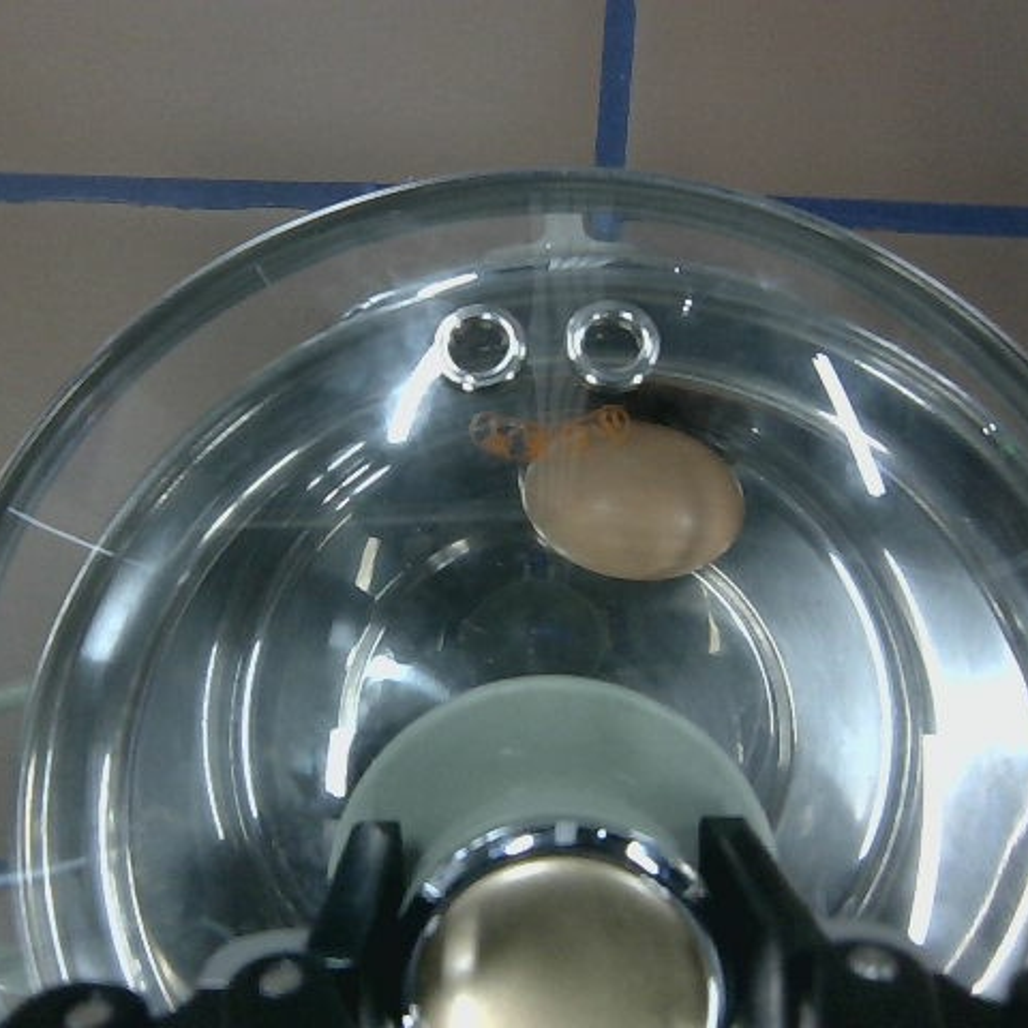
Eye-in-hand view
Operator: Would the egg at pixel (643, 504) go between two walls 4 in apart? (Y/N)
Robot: Y.
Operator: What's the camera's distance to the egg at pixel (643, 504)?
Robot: Around 9.8 in.
